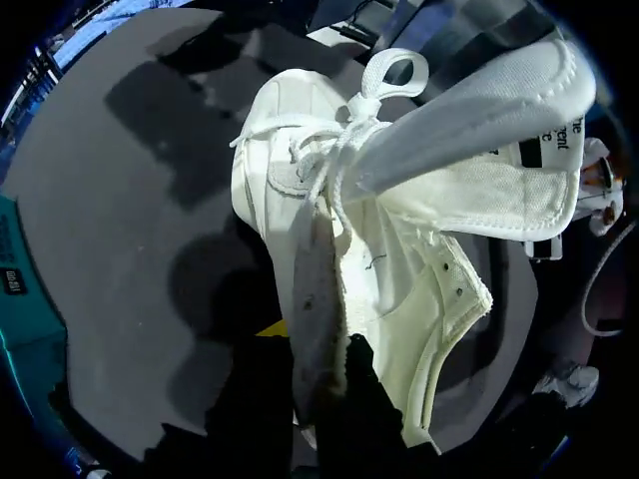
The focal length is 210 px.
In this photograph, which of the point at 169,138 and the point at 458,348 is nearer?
the point at 169,138

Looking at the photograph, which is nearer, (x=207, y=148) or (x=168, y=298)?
(x=168, y=298)

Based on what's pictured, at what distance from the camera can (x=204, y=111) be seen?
0.20 metres

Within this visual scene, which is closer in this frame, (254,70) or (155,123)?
(155,123)

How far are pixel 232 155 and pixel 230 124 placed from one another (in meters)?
0.04

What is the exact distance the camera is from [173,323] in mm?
167

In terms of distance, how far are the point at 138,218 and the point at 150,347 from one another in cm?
14.1

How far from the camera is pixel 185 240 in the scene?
18.1cm

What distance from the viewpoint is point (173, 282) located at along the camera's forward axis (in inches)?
6.81

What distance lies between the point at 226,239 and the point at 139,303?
12.4 centimetres

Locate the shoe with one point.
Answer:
(398, 200)

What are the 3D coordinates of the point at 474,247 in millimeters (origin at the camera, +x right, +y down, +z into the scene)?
(274, 15, 280)

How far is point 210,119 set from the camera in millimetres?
197

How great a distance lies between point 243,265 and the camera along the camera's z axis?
0.19 metres

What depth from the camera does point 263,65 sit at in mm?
221

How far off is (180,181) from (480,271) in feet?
1.50

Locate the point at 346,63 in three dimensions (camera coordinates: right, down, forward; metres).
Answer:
(0.057, -0.293, 0.259)

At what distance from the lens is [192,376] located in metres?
0.16
